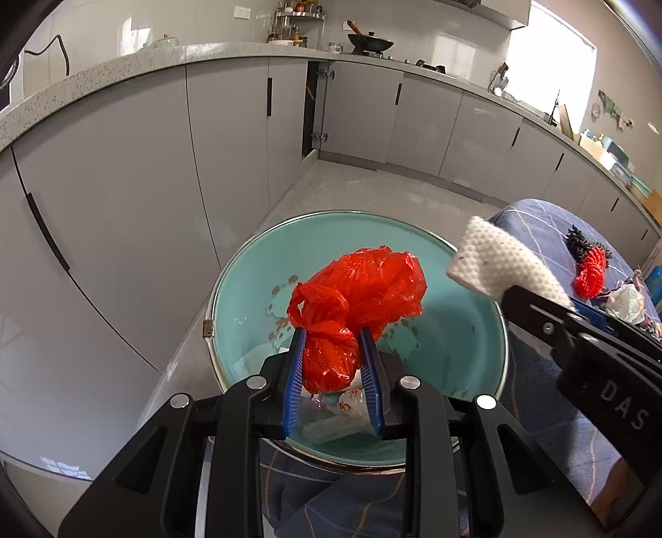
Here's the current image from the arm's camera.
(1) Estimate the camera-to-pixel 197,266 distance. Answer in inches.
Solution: 26.1 inches.
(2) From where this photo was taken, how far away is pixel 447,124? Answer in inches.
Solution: 50.7 inches.
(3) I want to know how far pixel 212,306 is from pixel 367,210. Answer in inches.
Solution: 49.3 inches.
